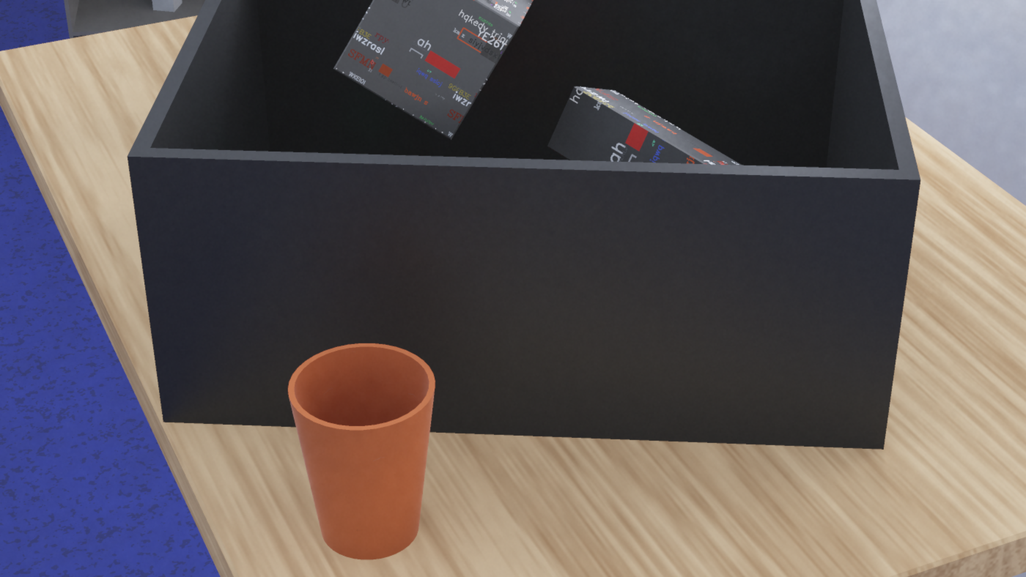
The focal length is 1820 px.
How far into the scene is the surface at column 580, row 79, counting from the camera? I need it in inches. No need to be exact. Format: JSON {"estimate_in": 48}
Tell me if the cup seen at column 367, row 460 is nearer to the camera than 70 in. Format: JSON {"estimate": true}
Any idea how far the cup seen at column 367, row 460 is from the surface at column 327, row 576? I need it in inches. No need to be exact. Format: JSON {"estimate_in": 3}
Tell me the distance from the camera to the surface at column 648, row 108. I need it in inches. No need to be exact. Format: JSON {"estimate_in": 48}
Range to the surface at column 605, row 384? I need it in inches. No need to be exact. Format: JSON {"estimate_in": 39}
How far does the surface at column 762, row 265 lie from the point of view of this shot? I need it in inches. No need to be exact. Format: JSON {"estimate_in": 37}
